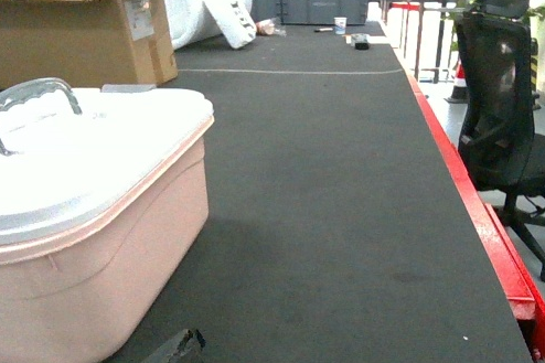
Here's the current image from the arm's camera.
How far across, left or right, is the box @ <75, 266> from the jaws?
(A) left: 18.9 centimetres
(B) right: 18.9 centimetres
(A)
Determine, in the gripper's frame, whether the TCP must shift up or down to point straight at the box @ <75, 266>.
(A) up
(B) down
(B)
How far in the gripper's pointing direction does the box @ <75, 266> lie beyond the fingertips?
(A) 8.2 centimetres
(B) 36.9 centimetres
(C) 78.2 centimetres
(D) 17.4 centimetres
(D)
